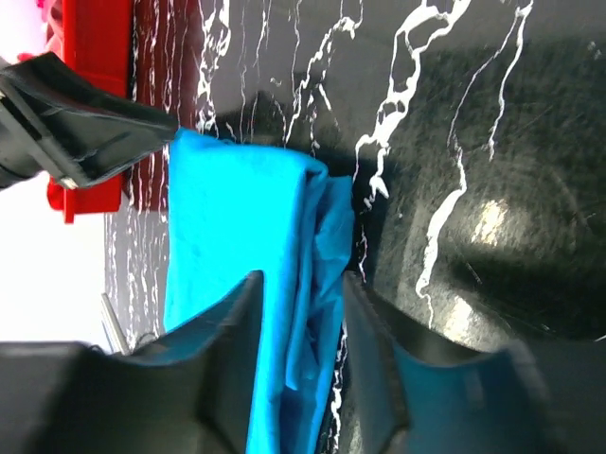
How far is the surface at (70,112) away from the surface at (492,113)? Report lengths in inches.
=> 12.0 in
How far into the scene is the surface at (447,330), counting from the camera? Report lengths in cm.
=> 15.2 cm
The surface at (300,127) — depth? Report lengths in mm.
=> 220 mm
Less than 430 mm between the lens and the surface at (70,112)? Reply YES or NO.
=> YES
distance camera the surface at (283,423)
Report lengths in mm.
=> 209 mm
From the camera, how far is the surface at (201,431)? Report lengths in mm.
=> 65 mm
